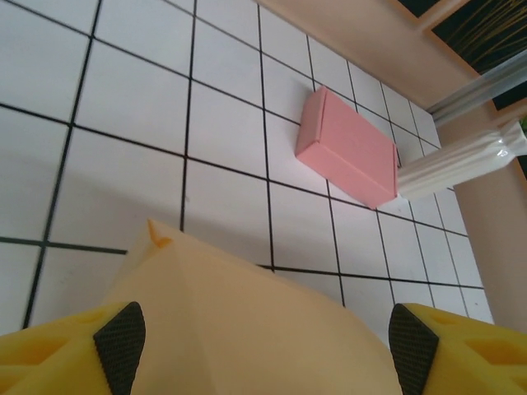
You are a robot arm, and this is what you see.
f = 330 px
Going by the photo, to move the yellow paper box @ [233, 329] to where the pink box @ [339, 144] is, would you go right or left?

right

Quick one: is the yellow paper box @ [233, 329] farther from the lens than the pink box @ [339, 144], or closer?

closer

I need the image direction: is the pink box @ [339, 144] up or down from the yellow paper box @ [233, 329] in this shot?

up

